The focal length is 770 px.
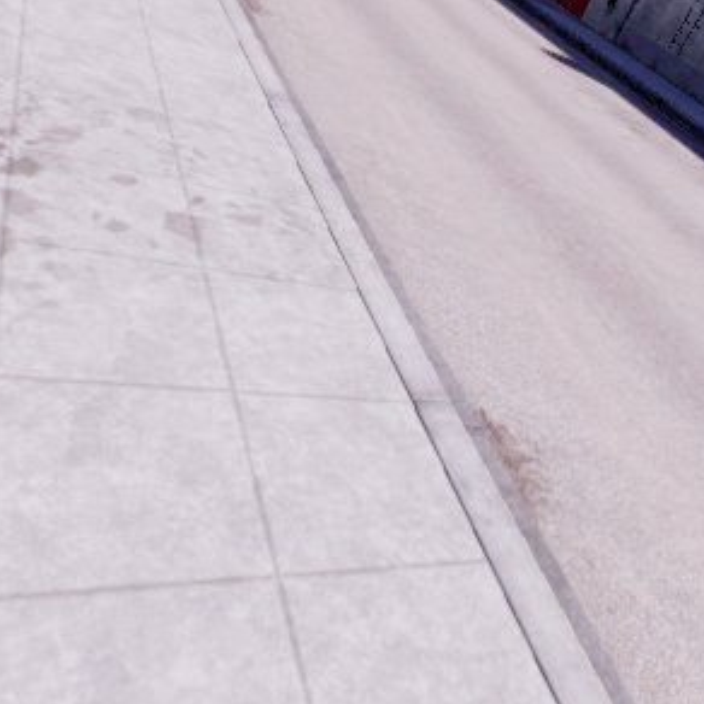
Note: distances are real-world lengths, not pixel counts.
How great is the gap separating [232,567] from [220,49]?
24.5 feet

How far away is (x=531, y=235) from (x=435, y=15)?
12403 mm

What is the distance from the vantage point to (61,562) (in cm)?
363

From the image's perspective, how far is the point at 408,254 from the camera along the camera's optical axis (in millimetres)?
7722

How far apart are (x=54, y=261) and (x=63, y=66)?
321 centimetres

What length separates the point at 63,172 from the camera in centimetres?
596

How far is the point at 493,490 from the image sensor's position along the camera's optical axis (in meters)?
4.95

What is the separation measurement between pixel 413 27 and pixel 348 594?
15.6 m

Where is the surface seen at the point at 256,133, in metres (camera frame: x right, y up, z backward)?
(-0.95, 2.29, -7.91)

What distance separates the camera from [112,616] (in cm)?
353

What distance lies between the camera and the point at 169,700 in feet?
11.0

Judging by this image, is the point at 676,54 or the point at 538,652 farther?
the point at 676,54

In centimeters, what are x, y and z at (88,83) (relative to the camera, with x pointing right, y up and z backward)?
(-242, 255, -730)

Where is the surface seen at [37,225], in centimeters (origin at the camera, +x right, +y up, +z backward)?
(-203, 88, -535)

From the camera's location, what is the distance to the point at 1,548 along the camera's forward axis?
359cm

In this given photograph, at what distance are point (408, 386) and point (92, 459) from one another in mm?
2159

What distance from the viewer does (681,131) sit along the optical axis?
20950 millimetres

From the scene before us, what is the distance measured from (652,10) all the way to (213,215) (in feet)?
98.3

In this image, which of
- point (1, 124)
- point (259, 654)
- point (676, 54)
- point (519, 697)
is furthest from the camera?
point (676, 54)

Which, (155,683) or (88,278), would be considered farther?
(88,278)

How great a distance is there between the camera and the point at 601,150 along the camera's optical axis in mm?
14783

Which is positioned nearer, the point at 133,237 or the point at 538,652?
the point at 538,652

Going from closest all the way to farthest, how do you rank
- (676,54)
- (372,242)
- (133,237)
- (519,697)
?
1. (519,697)
2. (133,237)
3. (372,242)
4. (676,54)
